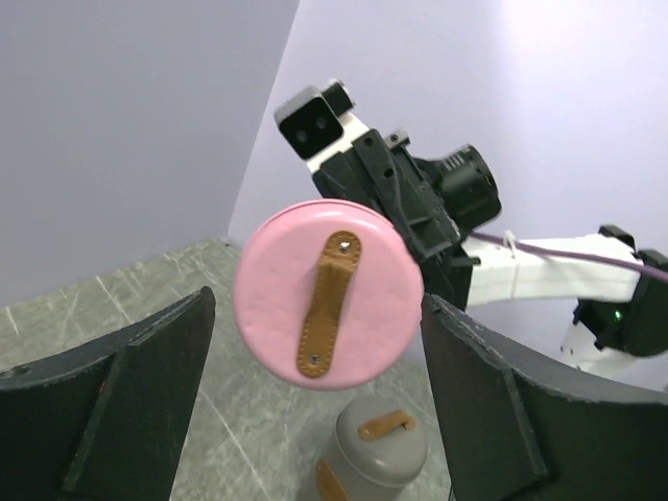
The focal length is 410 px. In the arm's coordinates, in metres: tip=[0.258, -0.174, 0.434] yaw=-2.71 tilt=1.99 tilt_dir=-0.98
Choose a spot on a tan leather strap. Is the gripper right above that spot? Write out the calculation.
Tan leather strap: at (341, 251)
Spot straight below the gripper: below the picture
Gap right in the picture: about 0.012 m
Gap up in the picture: about 0.063 m
Picture right, in the arm's axes = (cos(yaw), sin(yaw)) = (cos(-2.71), sin(-2.71)) = (-0.908, -0.418)
Picture up, in the arm's axes = (-sin(yaw), cos(yaw)) = (0.418, -0.908)
Move = gap right * picture right + gap up * picture up = 0.012 * (-0.908, -0.418) + 0.063 * (0.418, -0.908) = (0.015, -0.062) m
Goal = tip + move = (0.258, -0.174) + (0.015, -0.062) = (0.273, -0.236) m
Distance to move = sqrt(0.015^2 + (-0.062)^2) = 0.064 m
Lined up (within 0.02 m)? 0.064 >= 0.02, so no
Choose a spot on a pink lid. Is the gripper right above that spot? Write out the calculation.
Pink lid: at (275, 281)
Spot straight below the gripper: below the picture
Gap right in the picture: about -0.016 m
Gap up in the picture: about 0.059 m
Picture right, in the arm's axes = (cos(yaw), sin(yaw)) = (cos(-2.71), sin(-2.71)) = (-0.908, -0.418)
Picture up, in the arm's axes = (-sin(yaw), cos(yaw)) = (0.418, -0.908)
Move = gap right * picture right + gap up * picture up = -0.016 * (-0.908, -0.418) + 0.059 * (0.418, -0.908) = (0.039, -0.047) m
Goal = tip + move = (0.258, -0.174) + (0.039, -0.047) = (0.297, -0.221) m
Distance to move = sqrt(0.039^2 + (-0.047)^2) = 0.061 m
Lined up (within 0.02 m)? 0.061 >= 0.02, so no
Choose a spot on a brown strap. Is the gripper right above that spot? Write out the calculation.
Brown strap: at (326, 475)
Spot straight below the gripper: below the picture
Gap right in the picture: about 0.113 m
Gap up in the picture: about 0.187 m
Picture right, in the arm's axes = (cos(yaw), sin(yaw)) = (cos(-2.71), sin(-2.71)) = (-0.908, -0.418)
Picture up, in the arm's axes = (-sin(yaw), cos(yaw)) = (0.418, -0.908)
Move = gap right * picture right + gap up * picture up = 0.113 * (-0.908, -0.418) + 0.187 * (0.418, -0.908) = (-0.024, -0.217) m
Goal = tip + move = (0.258, -0.174) + (-0.024, -0.217) = (0.234, -0.391) m
Distance to move = sqrt((-0.024)^2 + (-0.217)^2) = 0.218 m
Lined up (within 0.02 m)? 0.218 >= 0.02, so no
